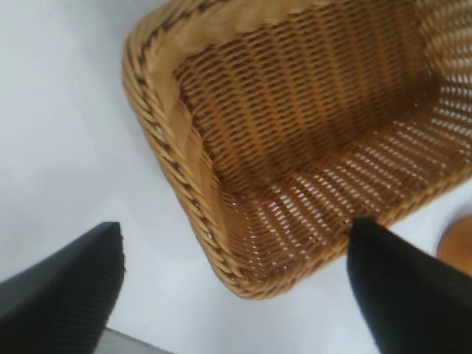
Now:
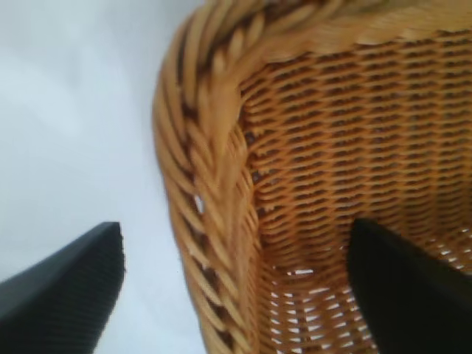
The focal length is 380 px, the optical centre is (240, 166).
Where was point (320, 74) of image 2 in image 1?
[224, 56]
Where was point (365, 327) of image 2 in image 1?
[296, 212]
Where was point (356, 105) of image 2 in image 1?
[253, 72]
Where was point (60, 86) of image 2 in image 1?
[62, 101]
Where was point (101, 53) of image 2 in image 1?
[84, 75]
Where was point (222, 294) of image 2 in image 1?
[183, 175]
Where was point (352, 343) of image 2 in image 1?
[288, 222]
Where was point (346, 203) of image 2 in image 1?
[267, 138]
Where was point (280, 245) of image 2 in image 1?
[231, 175]
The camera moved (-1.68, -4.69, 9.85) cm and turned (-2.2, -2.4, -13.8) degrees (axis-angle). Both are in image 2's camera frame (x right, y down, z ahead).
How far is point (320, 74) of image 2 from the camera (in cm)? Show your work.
In image 1: (224, 56)
Lens distortion: small
Corrected for the turn = (224, 56) rotated by (2.2, 2.4, 13.8) degrees = (268, 41)
Disparity in x = 268 - 320 = -52 px
Pixels from centre = 268 - 240 = 28 px
Depth = (focal length × move right - pixels from centre × move ahead) / disparity = (380 × (-1.68) - 28 × 9.85) / (-52) = (-638.4 - 275.8) / (-52) = -914.2 / (-52) = 17.6 cm
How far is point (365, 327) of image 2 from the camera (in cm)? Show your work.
In image 1: (296, 212)
Lens distortion: small
Corrected for the turn = (296, 212) rotated by (2.2, 2.4, 13.8) degrees = (301, 212)
Disparity in y = 212 - 327 = -115 px
Pixels from centre = 212 - 166 = 46 px
Depth = (focal length × move down - pixels from centre × move ahead) / disparity = (380 × (-4.69) - 46 × 9.85) / (-115) = (-1782.2 - 453.1) / (-115) = -2235.3 / (-115) = 19.4 cm
